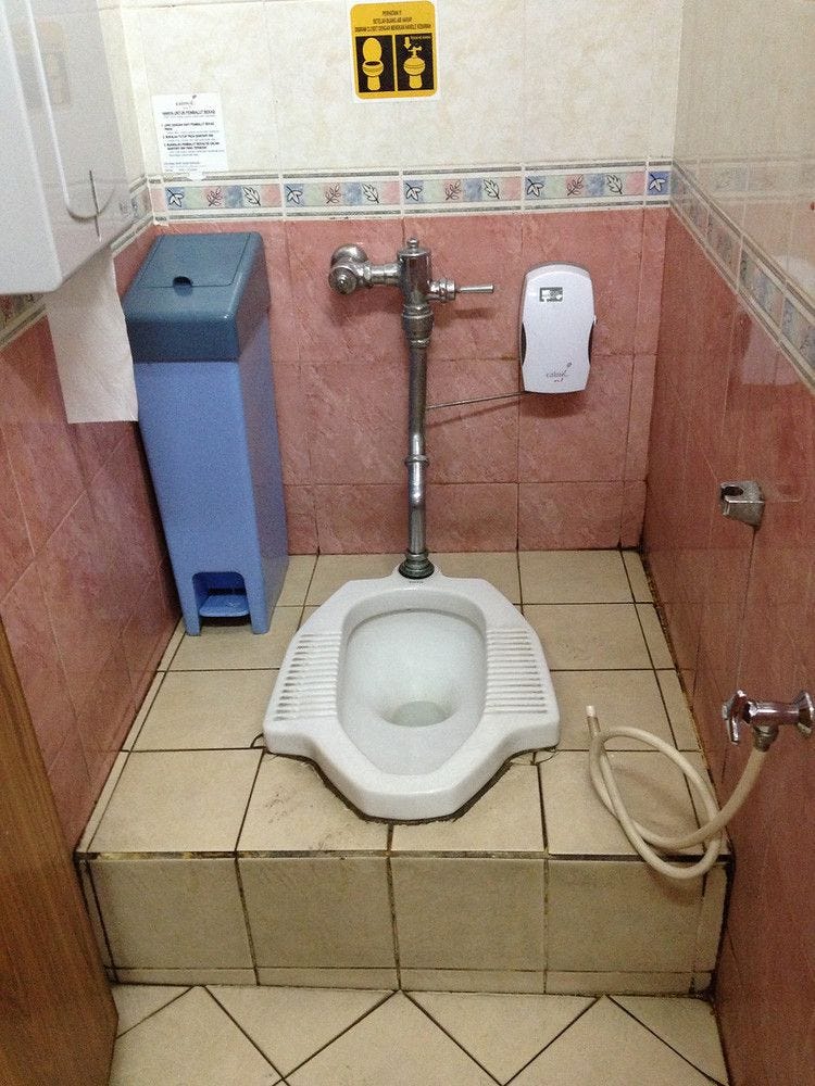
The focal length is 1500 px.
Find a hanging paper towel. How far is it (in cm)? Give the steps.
Position in the image: (92, 344)
Opposite edges: (84, 264), (101, 420)
Span in pixels = sqrt((101 - 84)^2 + (420 - 264)^2) = 157 px
Real span ≈ 20.0 cm
Depth = focal length * real span / span in pixels = 1500 * 20.0 / 157 = 191.1 cm
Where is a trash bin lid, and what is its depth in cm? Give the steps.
Position in the image: (197, 298)
Opposite edges: (130, 344), (263, 252)
Span in pixels = sqrt((263 - 130)^2 + (344 - 252)^2) = 162 px
Real span ≈ 23.1 cm
Depth = focal length * real span / span in pixels = 1500 * 23.1 / 162 = 213.9 cm
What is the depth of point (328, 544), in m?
2.570
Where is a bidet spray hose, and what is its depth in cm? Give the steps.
Position in the image: (697, 783)
Opposite edges: (590, 746), (721, 840)
Span in pixels = sqrt((721 - 590)^2 + (840 - 746)^2) = 161 px
Real span ≈ 20.0 cm
Depth = focal length * real span / span in pixels = 1500 * 20.0 / 161 = 186.3 cm
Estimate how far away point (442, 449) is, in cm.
246.6
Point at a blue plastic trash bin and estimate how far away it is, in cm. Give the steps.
Position in the image: (211, 419)
Opposite edges: (191, 234), (253, 631)
Span in pixels = sqrt((253 - 191)^2 + (631 - 234)^2) = 402 px
Real span ≈ 59.4 cm
Depth = focal length * real span / span in pixels = 1500 * 59.4 / 402 = 221.6 cm
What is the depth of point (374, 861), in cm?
191.1
